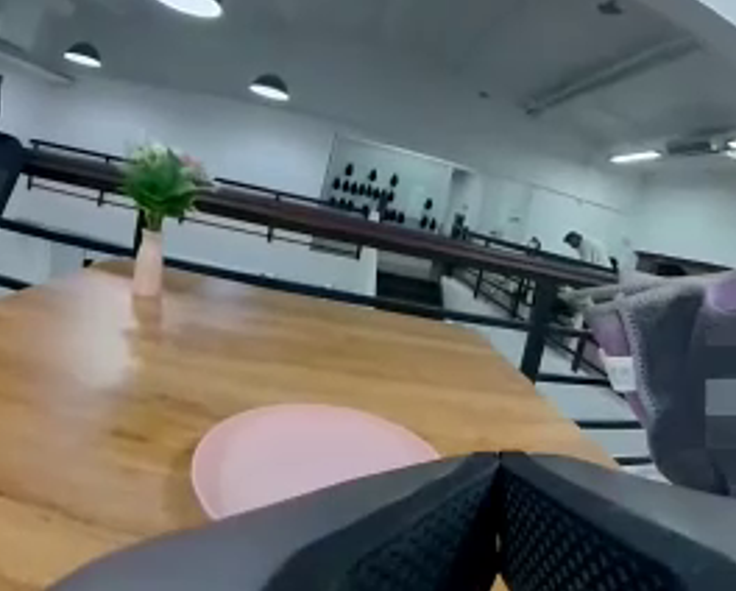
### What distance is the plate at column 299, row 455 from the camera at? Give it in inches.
Roughly 19.2 inches from the viewpoint.

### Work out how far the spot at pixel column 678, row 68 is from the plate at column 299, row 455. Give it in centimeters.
488.9 centimeters or so.

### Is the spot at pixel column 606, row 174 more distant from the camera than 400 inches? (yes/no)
No

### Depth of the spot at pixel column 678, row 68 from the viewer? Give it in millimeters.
Around 3160 millimeters.

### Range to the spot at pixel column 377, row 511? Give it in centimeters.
It's 8.6 centimeters away.

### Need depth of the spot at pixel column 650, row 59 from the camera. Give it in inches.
That's 126.7 inches.

